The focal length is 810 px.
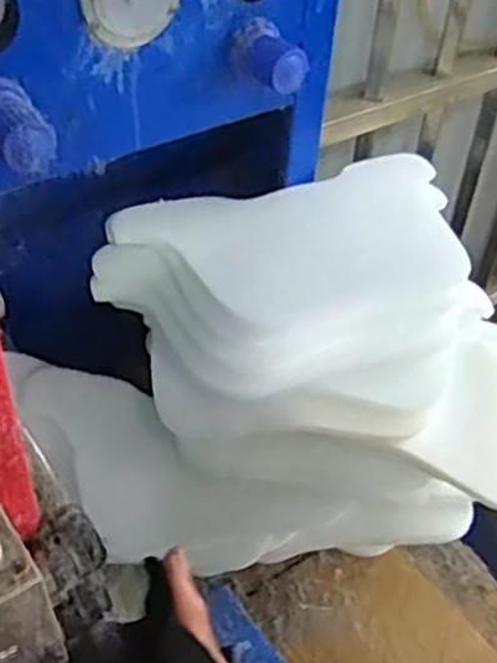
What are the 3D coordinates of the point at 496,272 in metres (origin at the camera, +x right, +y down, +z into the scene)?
(0.359, -0.086, 1.154)

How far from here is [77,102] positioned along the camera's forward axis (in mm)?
429

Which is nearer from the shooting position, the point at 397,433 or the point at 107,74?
the point at 107,74

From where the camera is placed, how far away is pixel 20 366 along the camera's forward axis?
1.861 feet

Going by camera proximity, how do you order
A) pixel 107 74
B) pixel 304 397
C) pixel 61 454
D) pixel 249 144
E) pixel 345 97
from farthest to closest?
pixel 345 97 → pixel 249 144 → pixel 61 454 → pixel 304 397 → pixel 107 74

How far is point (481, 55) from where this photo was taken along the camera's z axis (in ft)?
2.831

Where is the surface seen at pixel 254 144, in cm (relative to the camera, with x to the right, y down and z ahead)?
(0.5, -15.3, 65.8)

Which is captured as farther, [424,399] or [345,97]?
[345,97]

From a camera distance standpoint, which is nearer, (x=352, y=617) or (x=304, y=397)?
(x=304, y=397)

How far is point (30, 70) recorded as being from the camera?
15.92 inches

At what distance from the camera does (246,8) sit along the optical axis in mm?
462

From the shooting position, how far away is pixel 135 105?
455mm

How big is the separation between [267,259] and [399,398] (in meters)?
0.123

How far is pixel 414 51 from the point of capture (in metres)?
0.822

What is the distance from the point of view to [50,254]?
623 mm

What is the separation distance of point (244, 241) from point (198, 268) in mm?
35

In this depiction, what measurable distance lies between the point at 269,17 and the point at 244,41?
22mm

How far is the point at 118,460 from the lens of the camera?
589 mm

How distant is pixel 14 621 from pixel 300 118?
1.273 ft

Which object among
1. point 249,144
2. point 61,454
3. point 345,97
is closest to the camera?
point 61,454

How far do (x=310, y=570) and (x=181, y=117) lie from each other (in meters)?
0.347

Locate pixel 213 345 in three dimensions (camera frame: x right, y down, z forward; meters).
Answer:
(-0.021, 0.008, 0.499)

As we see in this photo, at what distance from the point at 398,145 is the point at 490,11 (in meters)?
0.171
